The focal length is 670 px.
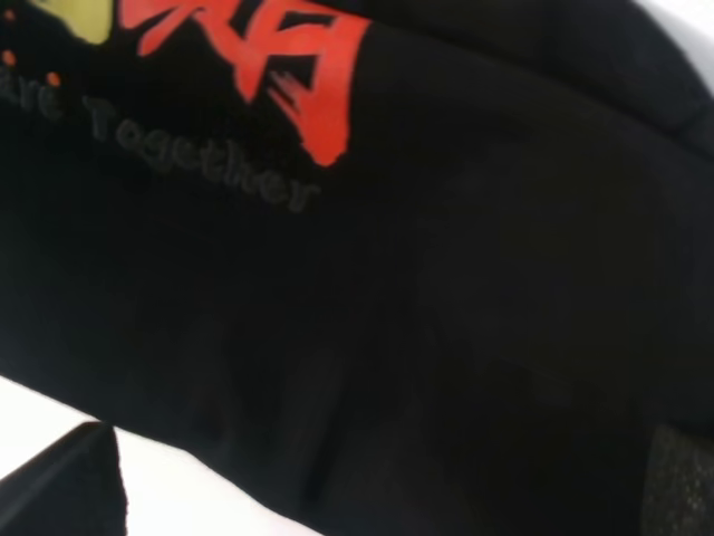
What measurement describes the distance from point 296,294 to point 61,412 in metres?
0.103

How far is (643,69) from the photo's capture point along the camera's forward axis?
175 millimetres

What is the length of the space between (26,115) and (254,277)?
3.51 inches

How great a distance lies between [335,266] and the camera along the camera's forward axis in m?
0.203

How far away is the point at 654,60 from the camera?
6.87 inches

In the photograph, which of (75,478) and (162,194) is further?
(162,194)

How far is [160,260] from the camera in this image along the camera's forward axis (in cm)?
21.4

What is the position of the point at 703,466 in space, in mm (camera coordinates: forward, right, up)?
(98, 51, -28)

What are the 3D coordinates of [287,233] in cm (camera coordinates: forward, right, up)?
(20.4, -2.0, 1.2)

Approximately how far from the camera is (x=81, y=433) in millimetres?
112

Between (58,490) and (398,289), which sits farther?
(398,289)

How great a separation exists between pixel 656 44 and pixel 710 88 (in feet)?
0.058

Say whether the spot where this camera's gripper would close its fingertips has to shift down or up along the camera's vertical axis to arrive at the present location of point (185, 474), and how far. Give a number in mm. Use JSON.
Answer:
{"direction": "down", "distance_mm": 39}

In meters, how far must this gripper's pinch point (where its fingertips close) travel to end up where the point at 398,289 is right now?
0.084

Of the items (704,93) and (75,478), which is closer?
(75,478)

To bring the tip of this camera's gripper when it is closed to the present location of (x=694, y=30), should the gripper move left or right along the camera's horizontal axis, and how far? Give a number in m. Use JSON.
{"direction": "right", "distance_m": 0.081}

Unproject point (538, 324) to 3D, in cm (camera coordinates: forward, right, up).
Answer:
(19.1, 5.2, -1.5)

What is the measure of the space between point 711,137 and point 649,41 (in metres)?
0.029

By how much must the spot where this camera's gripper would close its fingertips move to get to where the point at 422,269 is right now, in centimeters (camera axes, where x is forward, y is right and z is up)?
(7.7, 1.5, 3.2)

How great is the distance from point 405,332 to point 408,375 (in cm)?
1.4

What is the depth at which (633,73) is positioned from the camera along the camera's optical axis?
0.176m

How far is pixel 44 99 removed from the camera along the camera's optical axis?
0.696ft

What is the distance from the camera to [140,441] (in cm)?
23.6

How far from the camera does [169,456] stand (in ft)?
0.769

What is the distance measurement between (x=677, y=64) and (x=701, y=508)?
11.9cm
